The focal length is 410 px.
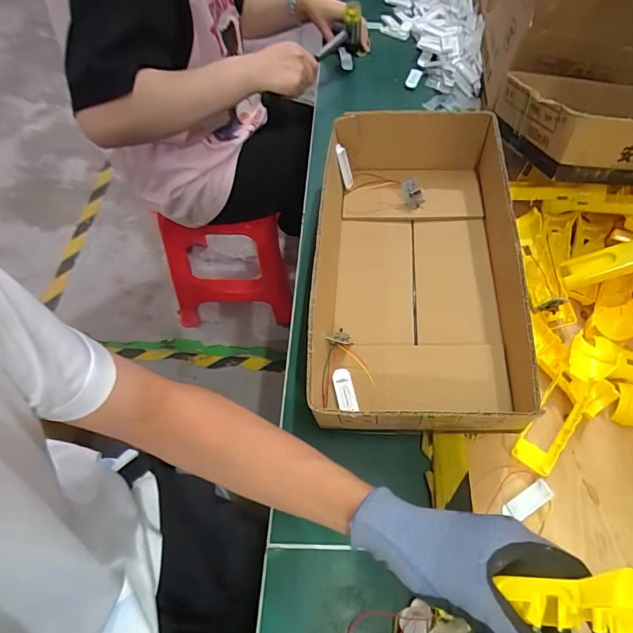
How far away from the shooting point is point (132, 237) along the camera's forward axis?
60.83 inches

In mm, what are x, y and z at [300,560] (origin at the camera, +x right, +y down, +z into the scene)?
(-13, 232, 370)

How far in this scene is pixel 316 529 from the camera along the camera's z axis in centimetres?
38.5

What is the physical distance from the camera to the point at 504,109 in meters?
0.566

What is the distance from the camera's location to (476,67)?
75.9 cm

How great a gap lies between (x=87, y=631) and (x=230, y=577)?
0.481 feet

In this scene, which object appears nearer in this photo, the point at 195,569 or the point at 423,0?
the point at 195,569

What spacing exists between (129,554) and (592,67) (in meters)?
0.899

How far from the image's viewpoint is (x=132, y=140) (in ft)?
2.105

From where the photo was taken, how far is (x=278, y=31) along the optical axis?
913mm

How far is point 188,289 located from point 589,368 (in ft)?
3.543

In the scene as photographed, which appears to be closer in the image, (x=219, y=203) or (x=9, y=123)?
(x=219, y=203)

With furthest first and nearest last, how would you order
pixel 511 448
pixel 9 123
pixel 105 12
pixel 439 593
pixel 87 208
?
pixel 9 123
pixel 87 208
pixel 105 12
pixel 511 448
pixel 439 593

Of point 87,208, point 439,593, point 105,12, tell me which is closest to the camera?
point 439,593

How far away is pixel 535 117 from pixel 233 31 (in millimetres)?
590

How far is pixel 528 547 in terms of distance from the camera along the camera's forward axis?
0.781 feet

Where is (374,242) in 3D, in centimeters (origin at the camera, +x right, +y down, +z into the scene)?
(8.9, -10.3, 59.1)

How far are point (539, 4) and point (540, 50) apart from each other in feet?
0.218

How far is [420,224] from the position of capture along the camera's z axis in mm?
569

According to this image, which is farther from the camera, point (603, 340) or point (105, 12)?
point (105, 12)

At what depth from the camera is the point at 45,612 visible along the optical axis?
0.996ft

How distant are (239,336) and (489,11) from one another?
1.038m

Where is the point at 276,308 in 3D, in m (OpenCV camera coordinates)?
(-0.114, -0.017, 1.307)
